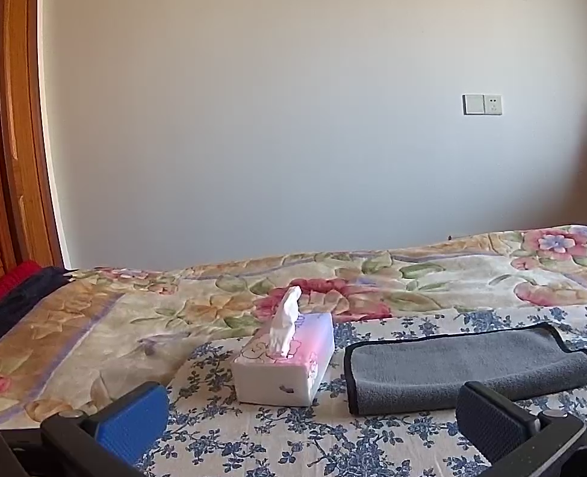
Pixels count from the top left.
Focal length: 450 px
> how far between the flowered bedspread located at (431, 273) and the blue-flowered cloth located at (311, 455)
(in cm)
63.7 cm.
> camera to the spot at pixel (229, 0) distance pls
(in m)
1.638 m.
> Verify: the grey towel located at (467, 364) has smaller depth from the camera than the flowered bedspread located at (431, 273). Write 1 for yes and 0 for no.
1
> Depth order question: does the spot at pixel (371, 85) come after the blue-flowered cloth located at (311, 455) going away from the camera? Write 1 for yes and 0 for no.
1
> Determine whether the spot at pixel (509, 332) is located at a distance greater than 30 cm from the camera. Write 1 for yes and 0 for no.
1
